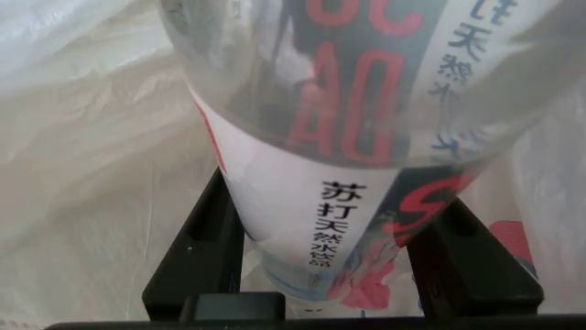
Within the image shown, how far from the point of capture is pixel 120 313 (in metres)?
0.163

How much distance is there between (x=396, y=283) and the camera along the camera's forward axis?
0.169 m

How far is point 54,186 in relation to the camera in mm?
173

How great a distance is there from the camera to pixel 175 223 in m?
0.184
